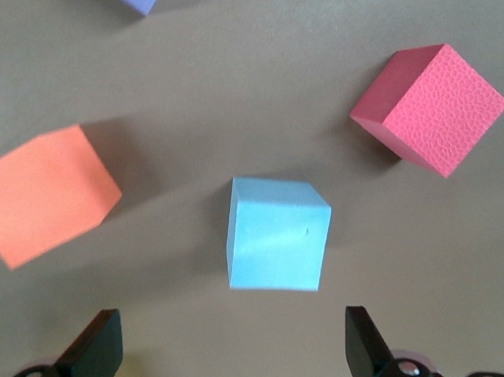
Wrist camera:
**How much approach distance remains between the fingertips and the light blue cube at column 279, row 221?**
8.2 centimeters.

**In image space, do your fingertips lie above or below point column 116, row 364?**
Above.

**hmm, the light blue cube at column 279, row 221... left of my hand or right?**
Right.

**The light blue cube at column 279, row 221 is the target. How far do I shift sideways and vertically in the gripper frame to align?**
Right: 2.5 centimeters / up: 2.2 centimeters.

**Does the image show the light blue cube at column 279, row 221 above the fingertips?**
Yes.

